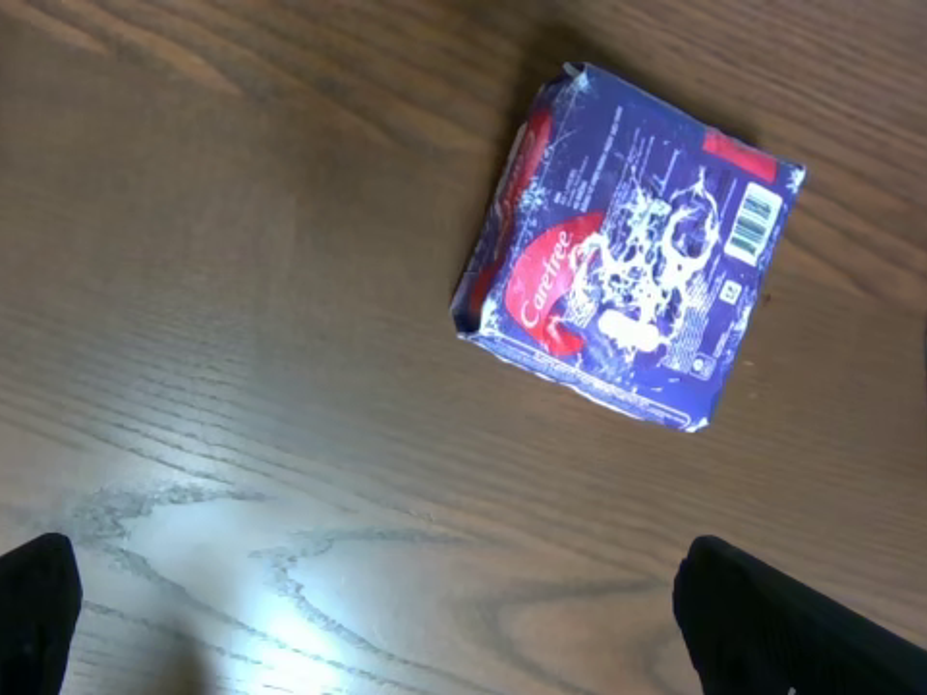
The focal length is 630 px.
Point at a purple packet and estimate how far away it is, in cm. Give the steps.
Position in the image: (609, 288)
Endpoints: (571, 386), (678, 111)
Size in pixels = sqrt((678 - 571)^2 + (386 - 111)^2) = 295 px
Real size: about 12.5 cm
Distance from the camera = focal length * real size / size in pixels = 630 * 12.5 / 295 = 26.7 cm
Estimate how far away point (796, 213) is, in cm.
33.3
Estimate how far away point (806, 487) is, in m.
0.35
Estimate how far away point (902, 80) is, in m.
0.33
